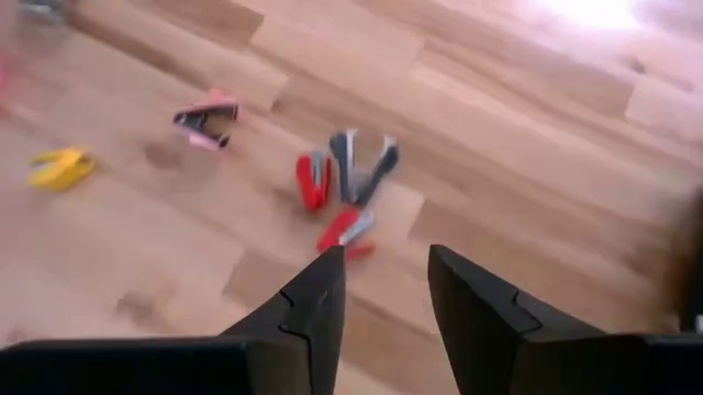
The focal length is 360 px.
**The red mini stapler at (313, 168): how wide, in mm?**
Measured across, the red mini stapler at (313, 168) comes to 24 mm.

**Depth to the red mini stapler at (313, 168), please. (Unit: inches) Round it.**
The z-distance from the camera to the red mini stapler at (313, 168) is 11 in.

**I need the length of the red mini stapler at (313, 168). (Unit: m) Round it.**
Tip to tip, the red mini stapler at (313, 168) measures about 0.05 m.

